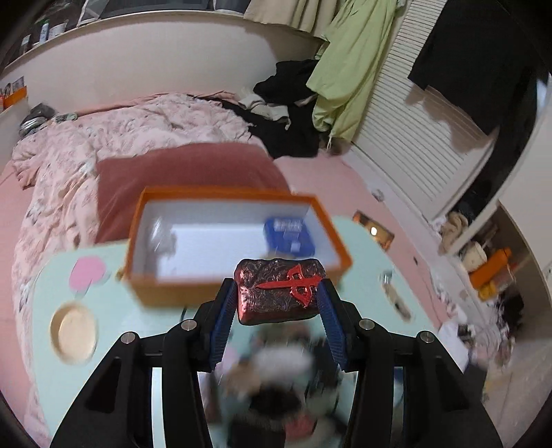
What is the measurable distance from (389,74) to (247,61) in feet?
2.543

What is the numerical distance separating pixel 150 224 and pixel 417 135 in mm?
945

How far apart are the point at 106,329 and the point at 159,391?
87mm

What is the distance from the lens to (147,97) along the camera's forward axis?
81.2 cm

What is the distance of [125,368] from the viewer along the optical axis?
0.046 metres

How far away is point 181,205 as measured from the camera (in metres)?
0.252

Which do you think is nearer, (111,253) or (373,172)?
(111,253)

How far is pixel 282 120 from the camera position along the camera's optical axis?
3.385 feet

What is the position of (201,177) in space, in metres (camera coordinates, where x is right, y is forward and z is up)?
(-0.106, 0.285, 0.077)

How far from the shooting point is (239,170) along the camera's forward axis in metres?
0.315

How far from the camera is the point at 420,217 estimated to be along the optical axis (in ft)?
2.388

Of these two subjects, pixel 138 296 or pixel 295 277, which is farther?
pixel 138 296

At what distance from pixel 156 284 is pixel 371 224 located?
62.0 cm

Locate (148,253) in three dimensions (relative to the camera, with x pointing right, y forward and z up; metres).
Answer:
(-0.152, 0.222, -0.027)

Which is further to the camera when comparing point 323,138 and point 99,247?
point 323,138

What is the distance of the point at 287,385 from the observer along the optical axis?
152 millimetres

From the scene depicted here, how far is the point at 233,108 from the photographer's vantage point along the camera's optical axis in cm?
97.4

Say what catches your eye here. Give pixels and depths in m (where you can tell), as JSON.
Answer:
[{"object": "clear wrapper", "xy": [162, 238]}, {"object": "orange box", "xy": [172, 292], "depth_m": 0.170}, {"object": "pink quilt", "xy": [114, 138], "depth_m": 0.542}, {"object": "blue packet", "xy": [289, 233], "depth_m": 0.292}, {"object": "dark red cushion", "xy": [186, 169], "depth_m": 0.283}, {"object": "dark red embossed block", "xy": [279, 289], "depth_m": 0.118}]
